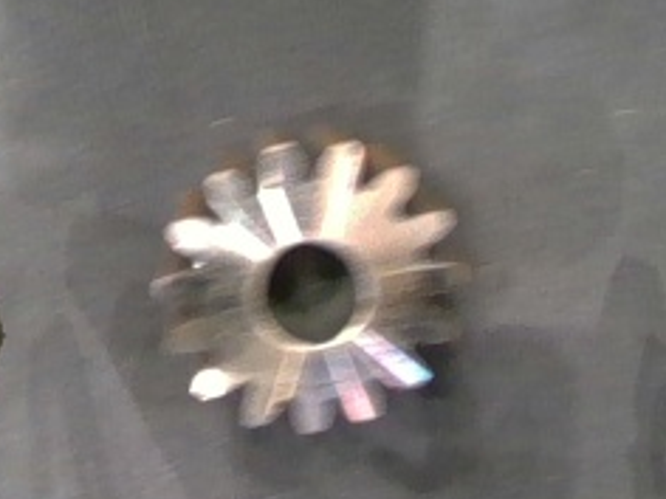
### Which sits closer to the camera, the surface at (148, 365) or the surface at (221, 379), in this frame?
surface at (221, 379)

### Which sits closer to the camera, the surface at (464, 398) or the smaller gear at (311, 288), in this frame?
smaller gear at (311, 288)

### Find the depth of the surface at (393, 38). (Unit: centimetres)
14.7

